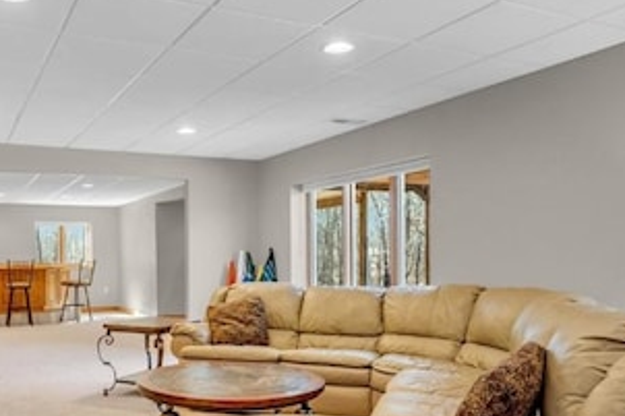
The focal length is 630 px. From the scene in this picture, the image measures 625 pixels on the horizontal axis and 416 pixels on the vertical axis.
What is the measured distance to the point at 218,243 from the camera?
25.1 feet

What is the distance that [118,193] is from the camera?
35.2ft

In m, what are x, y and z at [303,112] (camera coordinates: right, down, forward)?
(-0.11, -0.81, 5.55)

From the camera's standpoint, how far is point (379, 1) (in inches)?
127

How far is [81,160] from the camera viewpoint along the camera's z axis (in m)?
6.83

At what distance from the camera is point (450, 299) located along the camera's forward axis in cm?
449

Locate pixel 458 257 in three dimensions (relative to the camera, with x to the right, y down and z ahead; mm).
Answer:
(1125, 411, 5156)

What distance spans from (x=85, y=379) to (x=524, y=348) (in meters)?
4.51

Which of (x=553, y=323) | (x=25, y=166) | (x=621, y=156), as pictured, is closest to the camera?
(x=553, y=323)

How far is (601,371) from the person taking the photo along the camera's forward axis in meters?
1.91

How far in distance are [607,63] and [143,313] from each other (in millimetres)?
9780

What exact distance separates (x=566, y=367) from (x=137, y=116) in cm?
431

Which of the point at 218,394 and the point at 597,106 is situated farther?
the point at 597,106

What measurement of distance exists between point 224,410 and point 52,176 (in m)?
6.63

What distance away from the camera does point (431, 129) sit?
217 inches

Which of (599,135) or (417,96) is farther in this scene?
(417,96)

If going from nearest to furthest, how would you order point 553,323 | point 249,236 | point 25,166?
point 553,323, point 25,166, point 249,236

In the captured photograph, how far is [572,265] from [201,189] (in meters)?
4.50

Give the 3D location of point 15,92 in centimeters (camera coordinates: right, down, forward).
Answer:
(-222, -86, 449)

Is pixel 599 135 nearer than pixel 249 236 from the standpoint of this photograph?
Yes

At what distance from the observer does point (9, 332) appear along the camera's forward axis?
903cm

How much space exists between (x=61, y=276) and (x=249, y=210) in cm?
454

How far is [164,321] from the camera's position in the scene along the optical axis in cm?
537
